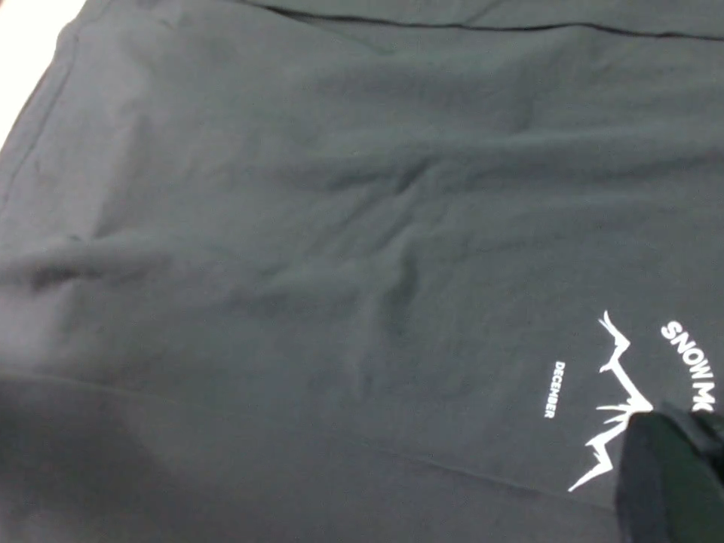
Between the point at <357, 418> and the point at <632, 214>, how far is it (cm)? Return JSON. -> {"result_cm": 17.8}
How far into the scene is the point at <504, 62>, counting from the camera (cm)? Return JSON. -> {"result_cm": 41.2}
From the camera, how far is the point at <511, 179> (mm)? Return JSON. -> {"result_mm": 379}
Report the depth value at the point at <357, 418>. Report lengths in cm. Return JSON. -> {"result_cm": 35.1}
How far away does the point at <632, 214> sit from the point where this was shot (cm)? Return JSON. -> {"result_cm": 34.8}
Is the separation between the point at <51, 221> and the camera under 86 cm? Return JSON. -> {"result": true}
